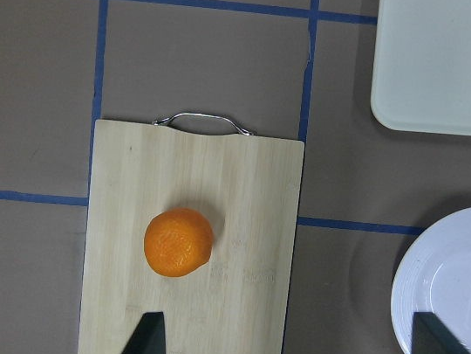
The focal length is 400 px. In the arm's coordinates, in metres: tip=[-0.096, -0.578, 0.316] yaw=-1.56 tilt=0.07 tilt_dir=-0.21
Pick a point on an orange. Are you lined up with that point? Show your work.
Orange: pixel (178, 234)
Going straight down, the gripper lands at: (262, 216)
Gap right in the image ~ -0.087 m
Gap up in the image ~ -0.006 m
Image right, in the arm's axes = (cos(yaw), sin(yaw)) = (cos(-1.56), sin(-1.56)) = (0.011, -1.000)
Image up, in the arm's axes = (-sin(yaw), cos(yaw)) = (1.000, 0.011)
Move = gap right * image right + gap up * image up = -0.087 * (0.011, -1.000) + (-0.006) * (1.000, 0.011) = (-0.007, 0.087) m
Goal = tip + move = (-0.096, -0.578) + (-0.007, 0.087) = (-0.103, -0.491) m
Distance to move = sqrt((-0.007)**2 + 0.087**2) = 0.087 m
Lined up (within 0.02 m)? 0.087 >= 0.02, so no
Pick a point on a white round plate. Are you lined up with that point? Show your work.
White round plate: pixel (465, 271)
Going straight down, the gripper lands at: (262, 216)
Gap right in the image ~ 0.241 m
Gap up in the image ~ -0.072 m
Image right, in the arm's axes = (cos(yaw), sin(yaw)) = (cos(-1.56), sin(-1.56)) = (0.011, -1.000)
Image up, in the arm's axes = (-sin(yaw), cos(yaw)) = (1.000, 0.011)
Move = gap right * image right + gap up * image up = 0.241 * (0.011, -1.000) + (-0.072) * (1.000, 0.011) = (-0.069, -0.242) m
Goal = tip + move = (-0.096, -0.578) + (-0.069, -0.242) = (-0.165, -0.820) m
Distance to move = sqrt((-0.069)**2 + (-0.242)**2) = 0.252 m
Lined up (within 0.02 m)? 0.252 >= 0.02, so no
